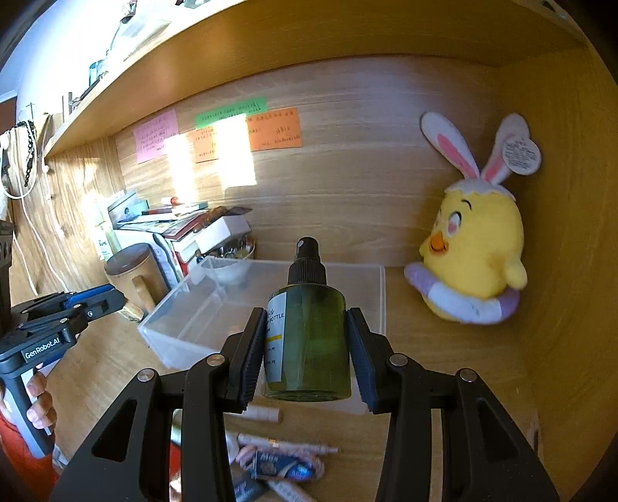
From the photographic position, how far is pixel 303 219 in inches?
15.66

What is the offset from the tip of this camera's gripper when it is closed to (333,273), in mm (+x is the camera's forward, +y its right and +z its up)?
(168, 34, 15)

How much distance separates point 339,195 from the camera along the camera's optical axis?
362mm

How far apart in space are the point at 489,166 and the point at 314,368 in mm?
301

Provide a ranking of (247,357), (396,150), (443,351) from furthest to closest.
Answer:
(396,150) > (443,351) > (247,357)

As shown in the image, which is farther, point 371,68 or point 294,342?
point 371,68

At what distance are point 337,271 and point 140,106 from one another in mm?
420

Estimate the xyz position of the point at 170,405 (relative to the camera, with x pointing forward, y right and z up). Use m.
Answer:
(0.063, -0.048, -0.053)

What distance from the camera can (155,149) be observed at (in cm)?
39.1

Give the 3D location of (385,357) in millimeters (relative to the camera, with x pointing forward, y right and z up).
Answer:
(80, 30, -38)

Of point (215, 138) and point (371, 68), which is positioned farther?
point (215, 138)

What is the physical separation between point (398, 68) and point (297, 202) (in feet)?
0.879

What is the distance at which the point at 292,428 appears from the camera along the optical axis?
0.185 metres

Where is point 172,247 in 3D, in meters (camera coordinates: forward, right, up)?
(0.358, -0.223, 0.015)

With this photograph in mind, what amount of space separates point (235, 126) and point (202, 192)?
0.148m

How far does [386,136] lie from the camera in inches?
11.70

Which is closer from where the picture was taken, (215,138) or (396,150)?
(396,150)

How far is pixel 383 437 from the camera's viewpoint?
0.163 m

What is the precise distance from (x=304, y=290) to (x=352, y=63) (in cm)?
32.6

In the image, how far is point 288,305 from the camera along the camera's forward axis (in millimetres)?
104

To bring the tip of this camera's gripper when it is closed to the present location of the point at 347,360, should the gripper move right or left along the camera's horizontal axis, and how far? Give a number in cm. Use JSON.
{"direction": "right", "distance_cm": 1.8}

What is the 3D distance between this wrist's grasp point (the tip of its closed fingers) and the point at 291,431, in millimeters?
141

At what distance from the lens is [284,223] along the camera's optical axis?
41.0cm

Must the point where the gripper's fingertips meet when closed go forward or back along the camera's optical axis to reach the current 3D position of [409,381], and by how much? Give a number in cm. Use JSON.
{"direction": "back", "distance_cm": 6.6}

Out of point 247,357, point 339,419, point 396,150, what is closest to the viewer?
point 247,357

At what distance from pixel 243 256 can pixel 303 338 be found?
30.3 cm

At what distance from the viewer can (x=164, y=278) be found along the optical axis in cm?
37.8
